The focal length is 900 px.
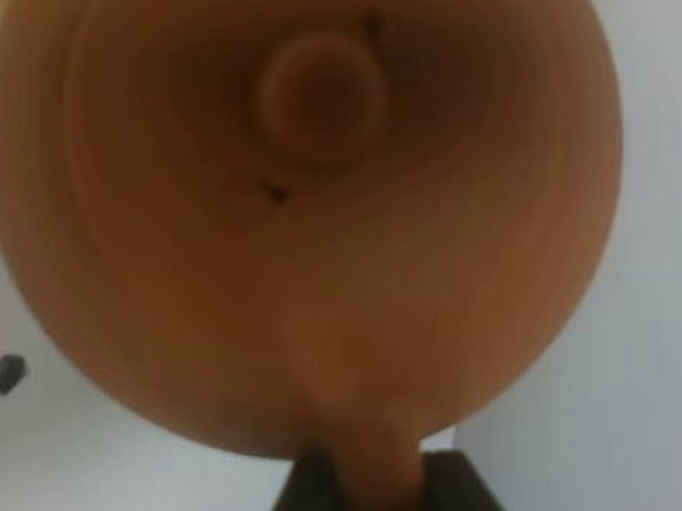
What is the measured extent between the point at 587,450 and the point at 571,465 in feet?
0.046

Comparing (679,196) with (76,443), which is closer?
(76,443)

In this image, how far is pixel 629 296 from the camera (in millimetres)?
454

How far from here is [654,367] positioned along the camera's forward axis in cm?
45.3

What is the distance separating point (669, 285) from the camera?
1.453ft

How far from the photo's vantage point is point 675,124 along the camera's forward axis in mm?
430

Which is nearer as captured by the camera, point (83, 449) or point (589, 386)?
point (83, 449)

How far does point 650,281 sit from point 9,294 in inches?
12.68

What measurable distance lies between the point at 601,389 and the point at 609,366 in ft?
0.046

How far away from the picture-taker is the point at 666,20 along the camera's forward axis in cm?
42.6

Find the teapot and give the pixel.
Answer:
(311, 158)

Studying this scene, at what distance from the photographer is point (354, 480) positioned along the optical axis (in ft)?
0.346

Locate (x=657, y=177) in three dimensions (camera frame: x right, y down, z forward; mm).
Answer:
(152, -37, 438)

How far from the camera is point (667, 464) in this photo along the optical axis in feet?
1.497

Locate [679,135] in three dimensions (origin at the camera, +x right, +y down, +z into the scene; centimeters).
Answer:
(15.9, -5.6, 42.9)

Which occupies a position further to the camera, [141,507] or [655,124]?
[655,124]

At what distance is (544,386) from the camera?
489 mm

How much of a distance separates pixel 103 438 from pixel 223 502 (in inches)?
2.65
